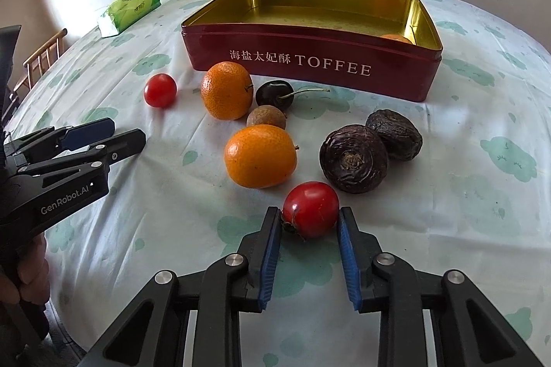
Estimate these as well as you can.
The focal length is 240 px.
[request] Is the breadth of the larger wrinkled purple passion fruit located at (x=353, y=157) smaller than 0.08 m?
[reply] yes
[request] I'm trying to figure out if the small brown fruit located at (x=265, y=114) or the larger wrinkled purple passion fruit located at (x=353, y=157) is closer to the camera. Which?
[reply] the larger wrinkled purple passion fruit
